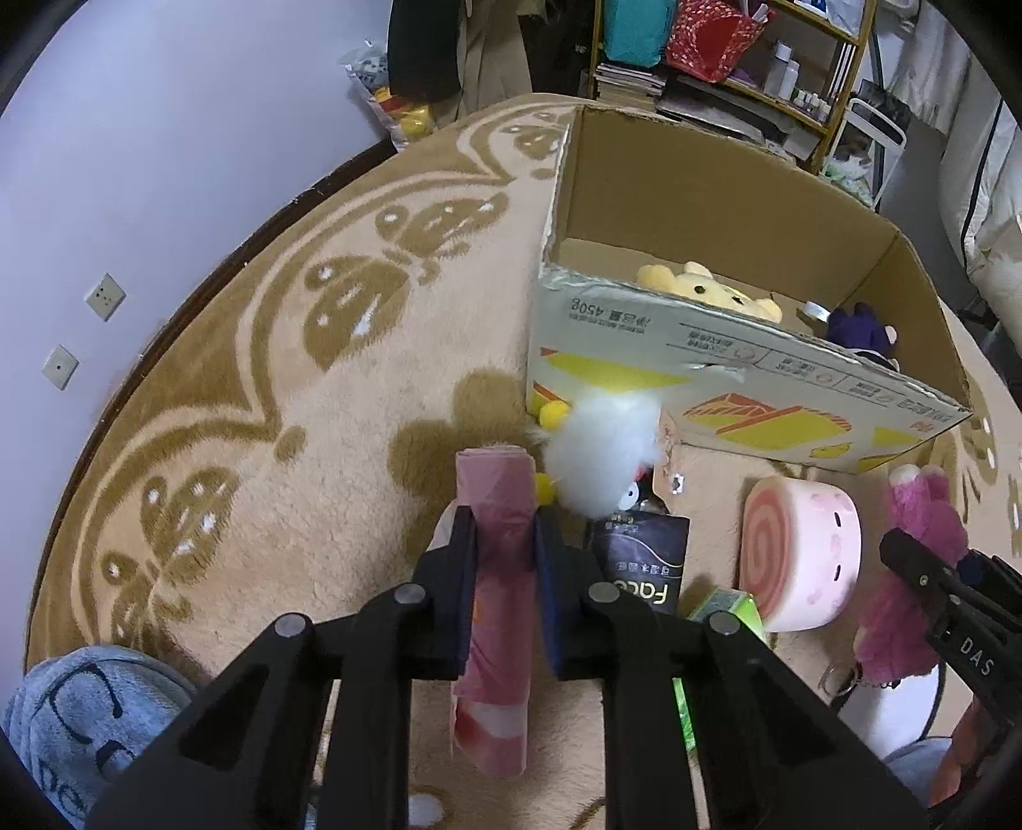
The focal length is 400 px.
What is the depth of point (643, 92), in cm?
73.6
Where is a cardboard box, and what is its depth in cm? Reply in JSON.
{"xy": [644, 188], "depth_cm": 20.0}
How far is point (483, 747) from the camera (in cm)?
9.3
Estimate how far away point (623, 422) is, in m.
0.152
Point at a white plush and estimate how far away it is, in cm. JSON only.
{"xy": [598, 451], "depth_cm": 15.0}
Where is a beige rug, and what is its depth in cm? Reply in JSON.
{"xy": [274, 471], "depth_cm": 18.8}
